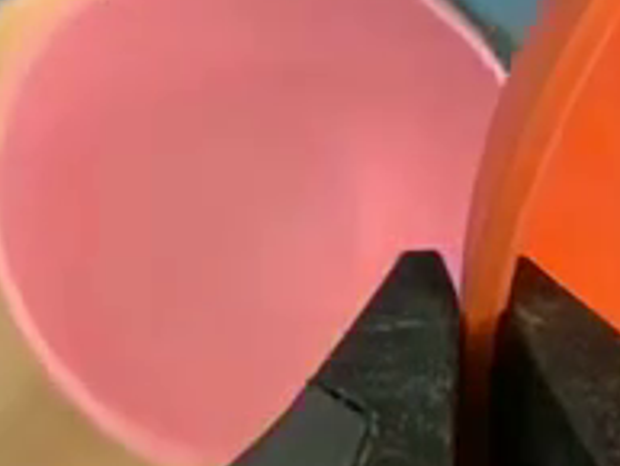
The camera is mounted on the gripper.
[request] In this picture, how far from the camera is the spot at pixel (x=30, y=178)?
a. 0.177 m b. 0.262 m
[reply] b. 0.262 m
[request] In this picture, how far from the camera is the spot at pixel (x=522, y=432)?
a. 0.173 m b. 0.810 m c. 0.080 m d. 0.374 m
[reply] c. 0.080 m
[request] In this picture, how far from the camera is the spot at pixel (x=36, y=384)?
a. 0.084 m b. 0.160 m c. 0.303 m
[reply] c. 0.303 m
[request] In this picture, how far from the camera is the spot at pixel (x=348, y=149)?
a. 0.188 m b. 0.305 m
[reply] b. 0.305 m
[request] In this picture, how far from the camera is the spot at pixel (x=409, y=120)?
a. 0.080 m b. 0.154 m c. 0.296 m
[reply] c. 0.296 m
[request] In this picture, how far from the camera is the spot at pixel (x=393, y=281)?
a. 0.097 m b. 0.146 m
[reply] a. 0.097 m
